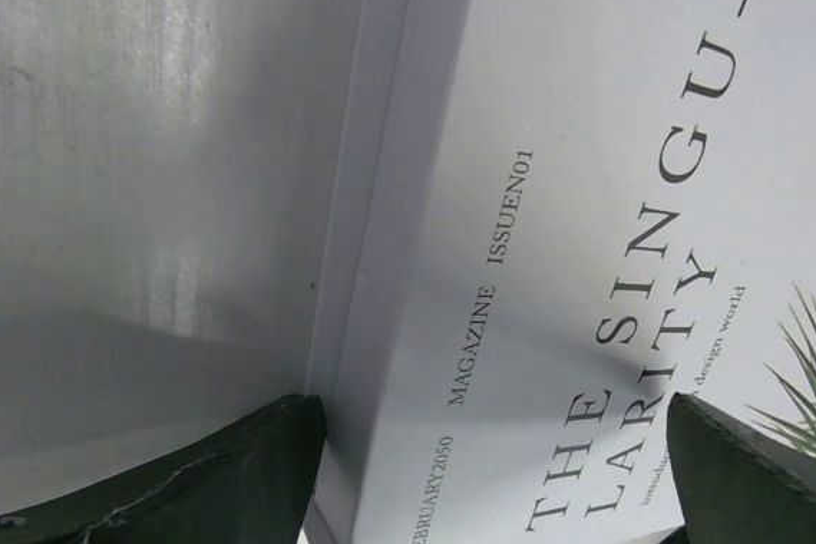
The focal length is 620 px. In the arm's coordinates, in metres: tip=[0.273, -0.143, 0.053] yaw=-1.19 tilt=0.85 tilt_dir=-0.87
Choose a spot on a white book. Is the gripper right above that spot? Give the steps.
White book: at (726, 193)
Where the gripper would land: (489, 409)
Error right in the picture ~ 0.056 m
Error up in the picture ~ 0.044 m
Picture right, in the arm's axes = (cos(yaw), sin(yaw)) = (cos(-1.19), sin(-1.19)) = (0.372, -0.928)
Picture up, in the arm's axes = (-sin(yaw), cos(yaw)) = (0.928, 0.372)
Move = error right * picture right + error up * picture up = 0.056 * (0.372, -0.928) + 0.044 * (0.928, 0.372) = (0.062, -0.036) m
Target = tip + move = (0.273, -0.143) + (0.062, -0.036) = (0.335, -0.179) m
Length of the move = sqrt(0.062**2 + (-0.036)**2) = 0.072 m
Lined up (within 0.02 m)? 0.072 >= 0.02, so no
